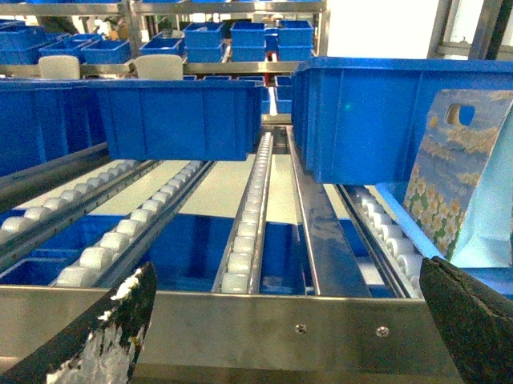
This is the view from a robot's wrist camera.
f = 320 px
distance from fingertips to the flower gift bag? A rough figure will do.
25 centimetres
